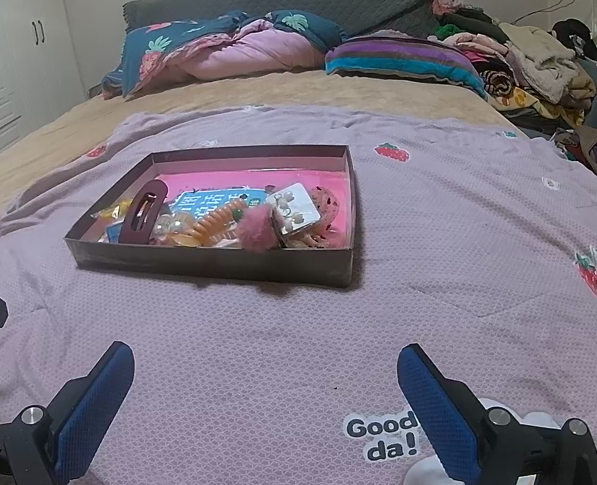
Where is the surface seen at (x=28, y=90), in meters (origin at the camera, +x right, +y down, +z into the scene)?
(-2.018, -1.216, 1.652)

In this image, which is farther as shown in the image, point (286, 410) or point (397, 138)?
point (397, 138)

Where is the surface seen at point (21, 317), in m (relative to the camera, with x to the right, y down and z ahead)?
(-0.288, 0.076, 0.243)

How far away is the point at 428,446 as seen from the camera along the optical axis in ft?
0.518

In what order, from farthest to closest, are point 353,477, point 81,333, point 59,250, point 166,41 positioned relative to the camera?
point 166,41 → point 59,250 → point 81,333 → point 353,477

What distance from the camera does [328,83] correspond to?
3.290 ft

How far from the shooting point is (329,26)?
116.9 cm

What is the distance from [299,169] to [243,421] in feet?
1.142

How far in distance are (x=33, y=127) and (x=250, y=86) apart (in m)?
2.050

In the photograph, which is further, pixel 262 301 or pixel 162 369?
pixel 262 301

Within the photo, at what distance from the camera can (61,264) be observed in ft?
1.010

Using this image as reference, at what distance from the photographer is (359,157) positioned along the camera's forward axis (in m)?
0.472

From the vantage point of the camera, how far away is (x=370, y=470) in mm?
151

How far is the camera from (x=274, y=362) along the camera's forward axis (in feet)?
0.706

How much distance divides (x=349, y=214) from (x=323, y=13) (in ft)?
6.325

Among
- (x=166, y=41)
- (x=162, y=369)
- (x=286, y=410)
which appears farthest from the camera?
(x=166, y=41)

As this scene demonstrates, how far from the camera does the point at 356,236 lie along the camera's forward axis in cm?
32.6

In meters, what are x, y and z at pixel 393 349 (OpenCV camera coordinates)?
(0.069, 0.075, 0.217)

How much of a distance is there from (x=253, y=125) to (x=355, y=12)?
1610 millimetres

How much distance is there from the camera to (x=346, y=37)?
1.233 m

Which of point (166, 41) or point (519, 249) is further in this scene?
point (166, 41)

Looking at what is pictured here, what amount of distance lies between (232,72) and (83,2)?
2061 mm

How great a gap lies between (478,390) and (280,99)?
823mm
